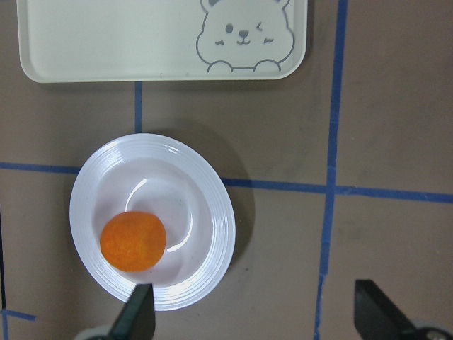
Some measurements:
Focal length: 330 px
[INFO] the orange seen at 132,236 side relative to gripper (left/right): left
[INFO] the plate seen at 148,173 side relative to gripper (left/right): left
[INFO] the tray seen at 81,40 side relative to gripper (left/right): left
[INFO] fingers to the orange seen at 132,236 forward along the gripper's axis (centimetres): 21.5
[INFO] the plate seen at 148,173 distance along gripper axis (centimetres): 26.2
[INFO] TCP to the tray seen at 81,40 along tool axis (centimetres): 29.6
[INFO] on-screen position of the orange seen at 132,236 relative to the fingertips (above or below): above
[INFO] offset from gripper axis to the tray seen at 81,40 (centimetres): left: 20.7, up: 19.7
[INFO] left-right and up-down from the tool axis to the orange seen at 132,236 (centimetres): left: 12.2, down: 4.3
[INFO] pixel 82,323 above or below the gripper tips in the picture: below
